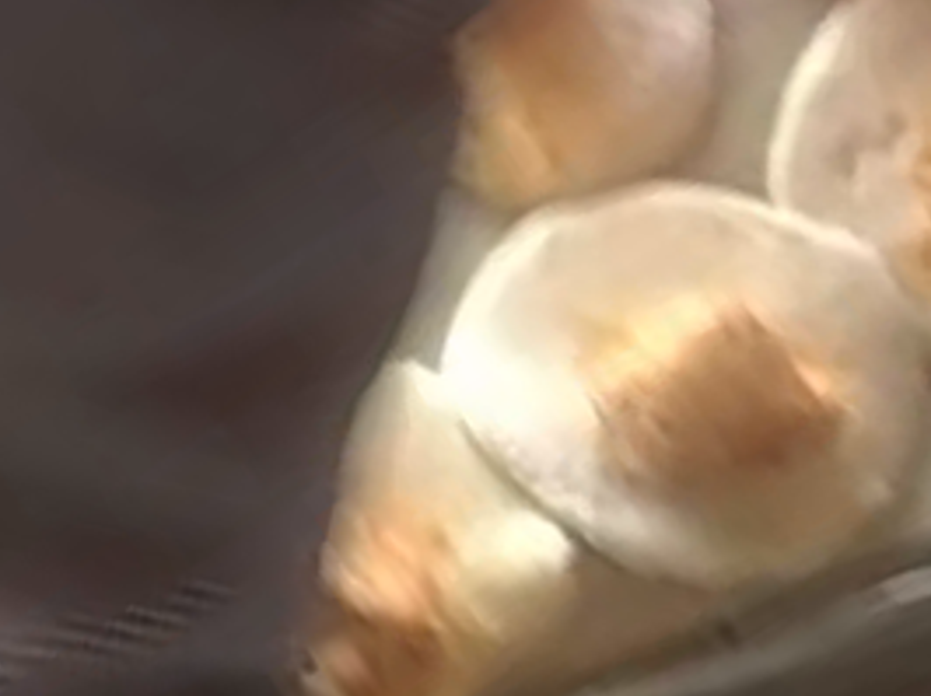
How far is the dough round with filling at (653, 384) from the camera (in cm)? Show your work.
Edges: (438, 378), (926, 378)
Physical size ≈ 10.3 cm
Apparent size = 926 − 438 = 488 px
Focal length ≈ 2010 px
Distance = focal length × physical size / apparent size = 2010 × 10.3 / 488 = 42.4 cm
